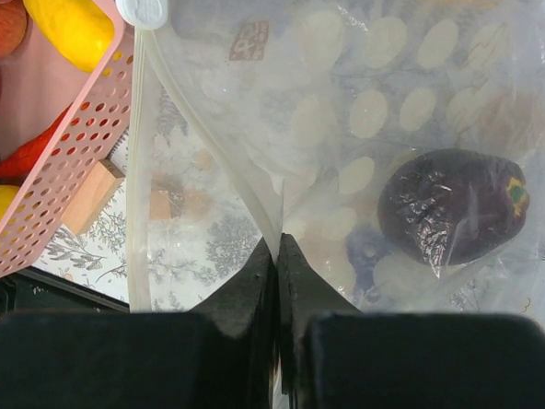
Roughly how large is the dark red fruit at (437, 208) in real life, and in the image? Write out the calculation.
Physical size ≈ 10.4 cm
Edge pixels: (378, 219), (527, 193)
Apparent size = √((527 − 378)² + (219 − 193)²) = 151 px
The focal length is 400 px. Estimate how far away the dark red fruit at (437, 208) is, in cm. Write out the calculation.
Depth = focal length × physical size / apparent size = 400 × 10.4 / 151 = 27.5 cm
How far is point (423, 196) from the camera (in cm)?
29.2
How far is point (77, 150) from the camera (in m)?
0.32
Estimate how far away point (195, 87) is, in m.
0.31
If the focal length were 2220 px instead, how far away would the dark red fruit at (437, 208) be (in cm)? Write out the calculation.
Depth = focal length × physical size / apparent size = 2220 × 10.4 / 151 = 152.9 cm
